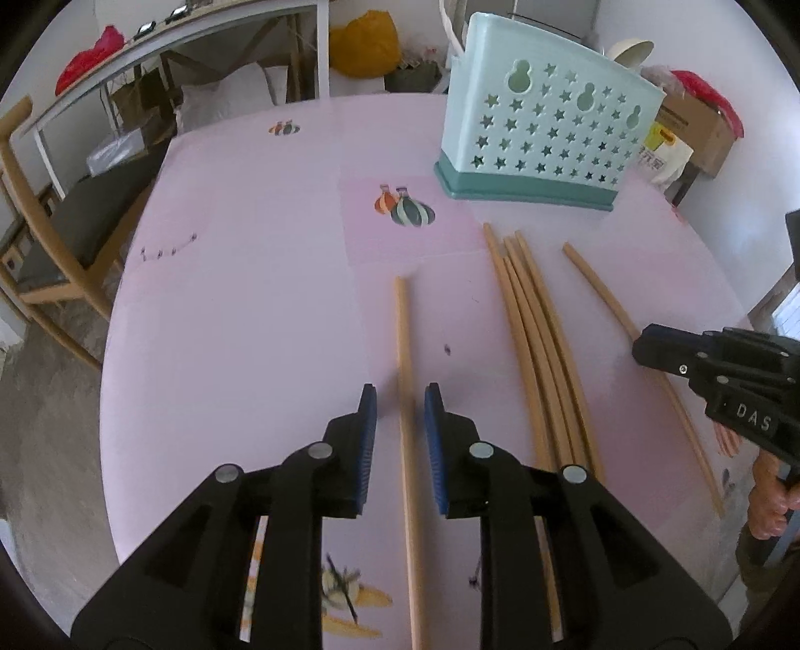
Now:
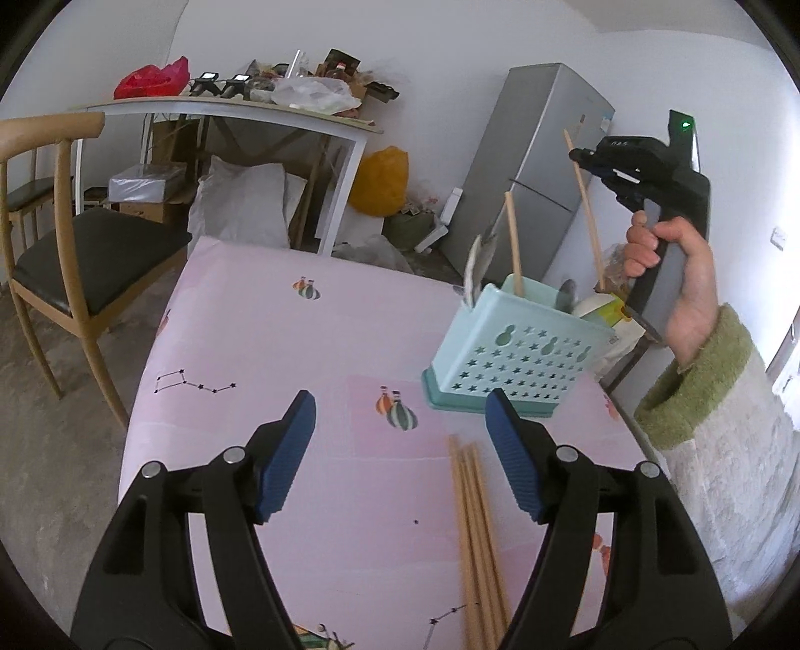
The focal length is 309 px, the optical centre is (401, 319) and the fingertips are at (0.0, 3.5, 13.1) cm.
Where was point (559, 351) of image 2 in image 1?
[602, 107]
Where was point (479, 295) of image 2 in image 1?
[467, 30]
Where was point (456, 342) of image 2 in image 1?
[459, 101]
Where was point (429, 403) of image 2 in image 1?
[449, 193]
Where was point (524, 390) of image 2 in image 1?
[570, 166]
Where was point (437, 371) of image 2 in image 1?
[448, 151]
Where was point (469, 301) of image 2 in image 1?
[458, 48]
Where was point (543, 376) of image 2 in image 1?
[590, 144]
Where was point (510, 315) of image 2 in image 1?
[515, 46]
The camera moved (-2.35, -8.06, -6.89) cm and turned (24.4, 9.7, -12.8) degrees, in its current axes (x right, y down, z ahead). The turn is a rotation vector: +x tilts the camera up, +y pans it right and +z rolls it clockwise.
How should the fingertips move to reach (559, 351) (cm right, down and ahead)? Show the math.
In image 1: (602, 107)
Lens distortion: too large to triangulate
Estimated depth ≈ 30.1 cm
Right of the camera ≈ 17.1 cm
Down from the camera ≈ 3.5 cm
Offset = (right, down, depth) − fingertips = (17.1, 3.5, 30.1) − (0.0, 3.5, 13.1) = (17.1, 0.0, 17.0) cm
Would closing now pinch that exact spot? no
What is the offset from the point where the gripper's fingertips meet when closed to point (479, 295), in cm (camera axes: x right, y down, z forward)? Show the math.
In image 1: (467, 30)
Lens distortion: too large to triangulate
Estimated depth ≈ 27.4 cm
Right of the camera ≈ 7.1 cm
Down from the camera ≈ -2.1 cm
Offset = (right, down, depth) − fingertips = (7.1, -2.1, 27.4) − (0.0, 3.5, 13.1) = (7.1, -5.6, 14.3) cm
Would closing now pinch that exact spot? no
